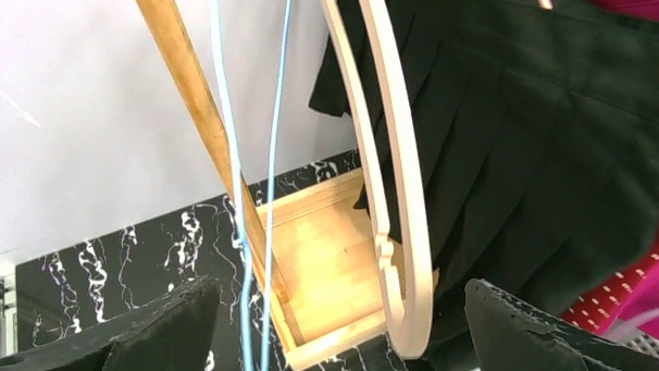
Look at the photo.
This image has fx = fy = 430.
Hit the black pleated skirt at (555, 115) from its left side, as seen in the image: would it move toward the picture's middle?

no

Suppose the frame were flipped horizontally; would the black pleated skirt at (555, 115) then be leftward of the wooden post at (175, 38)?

yes

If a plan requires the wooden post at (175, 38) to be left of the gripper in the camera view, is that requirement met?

yes

